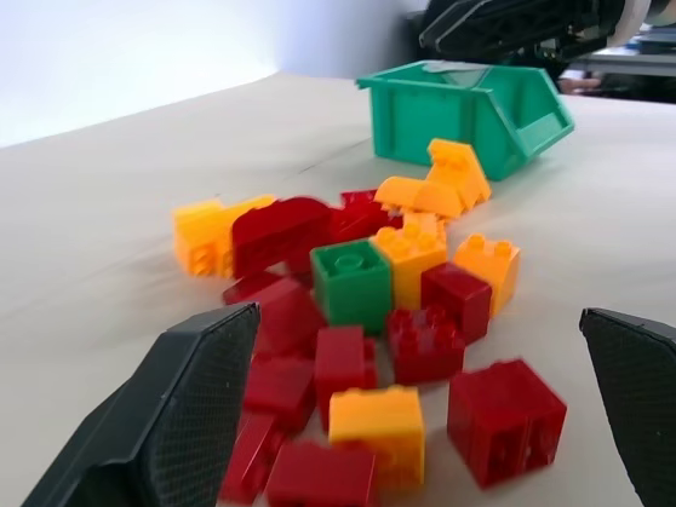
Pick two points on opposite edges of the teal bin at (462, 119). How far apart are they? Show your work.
Physical size ≈ 19.5 cm
Edges: (372, 113), (573, 128)
Apparent size = √((573 − 372)² + (128 − 113)²) = 202 px
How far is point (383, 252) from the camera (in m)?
0.239
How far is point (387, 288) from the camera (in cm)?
23.2
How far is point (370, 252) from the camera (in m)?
0.241
